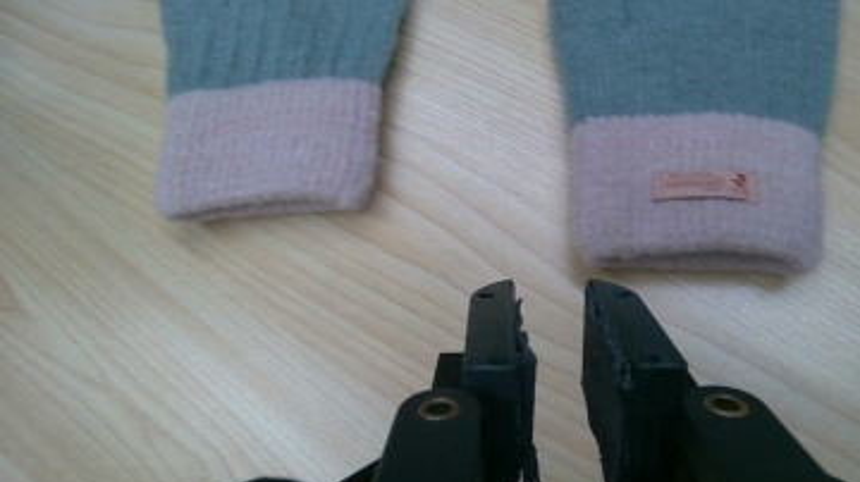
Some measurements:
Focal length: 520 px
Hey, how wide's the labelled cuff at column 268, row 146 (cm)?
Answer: 5.1 cm
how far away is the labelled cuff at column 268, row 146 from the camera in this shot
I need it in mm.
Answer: 193 mm
